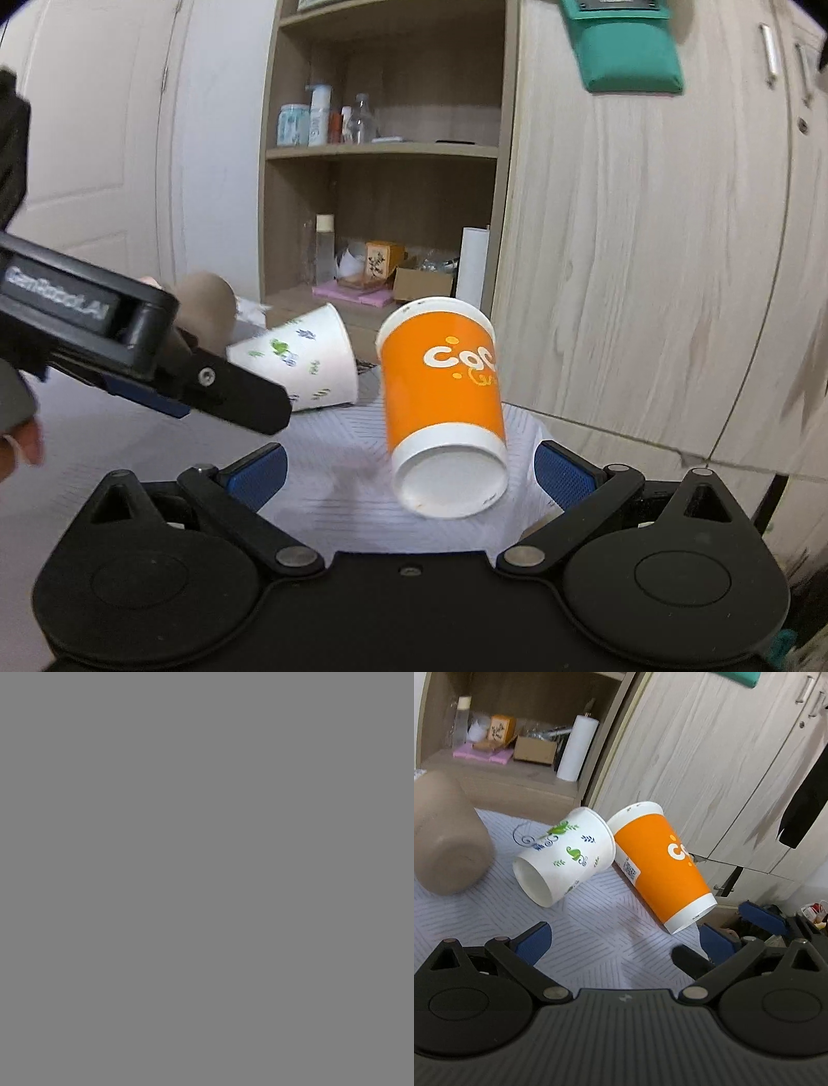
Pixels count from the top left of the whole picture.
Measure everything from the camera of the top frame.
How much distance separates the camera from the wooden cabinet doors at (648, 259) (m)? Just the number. 0.401
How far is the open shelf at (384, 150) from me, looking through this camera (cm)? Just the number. 56.4
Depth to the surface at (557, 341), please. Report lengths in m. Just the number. 0.492
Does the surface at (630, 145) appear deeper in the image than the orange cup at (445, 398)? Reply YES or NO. YES.
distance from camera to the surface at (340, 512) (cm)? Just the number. 19.3
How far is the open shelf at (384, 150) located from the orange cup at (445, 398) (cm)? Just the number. 51.9
